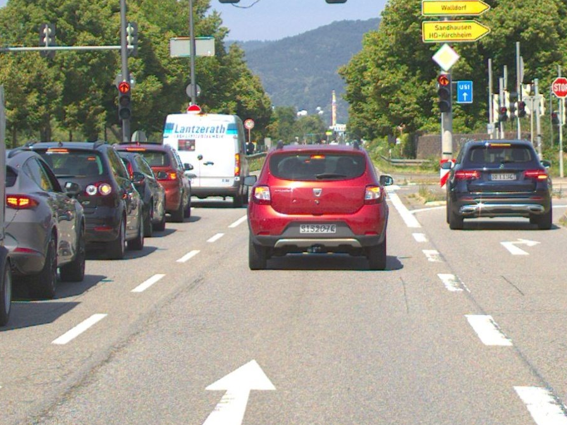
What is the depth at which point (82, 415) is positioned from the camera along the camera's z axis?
12.5 m

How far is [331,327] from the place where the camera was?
18232 millimetres

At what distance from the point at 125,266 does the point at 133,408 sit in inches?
561

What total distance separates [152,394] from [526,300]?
851cm

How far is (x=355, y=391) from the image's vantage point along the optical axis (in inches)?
533

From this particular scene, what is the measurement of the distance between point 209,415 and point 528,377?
9.23 ft

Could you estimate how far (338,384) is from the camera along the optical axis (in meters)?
13.9

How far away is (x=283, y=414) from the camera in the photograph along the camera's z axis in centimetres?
1235

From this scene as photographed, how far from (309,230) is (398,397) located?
1305cm

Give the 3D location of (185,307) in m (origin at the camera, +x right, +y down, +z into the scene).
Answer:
(-0.92, 0.89, 20.64)

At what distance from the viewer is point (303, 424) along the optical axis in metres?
11.9

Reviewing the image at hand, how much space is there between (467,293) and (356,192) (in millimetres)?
4164

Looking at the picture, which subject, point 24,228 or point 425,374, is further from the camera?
point 24,228

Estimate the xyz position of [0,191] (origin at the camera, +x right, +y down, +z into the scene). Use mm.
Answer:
(-2239, -170, 17277)

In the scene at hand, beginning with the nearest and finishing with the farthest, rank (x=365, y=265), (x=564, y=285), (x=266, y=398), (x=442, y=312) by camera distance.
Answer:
(x=266, y=398) → (x=442, y=312) → (x=564, y=285) → (x=365, y=265)

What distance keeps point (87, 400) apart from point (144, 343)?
3.79 meters

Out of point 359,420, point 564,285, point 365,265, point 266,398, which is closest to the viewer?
point 359,420

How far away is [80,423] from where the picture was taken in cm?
1215

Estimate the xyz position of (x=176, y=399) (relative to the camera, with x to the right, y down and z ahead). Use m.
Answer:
(-0.64, 1.12, 13.17)

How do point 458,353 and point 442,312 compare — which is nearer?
point 458,353

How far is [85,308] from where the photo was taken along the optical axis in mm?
20387

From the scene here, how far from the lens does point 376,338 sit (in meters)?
17.4
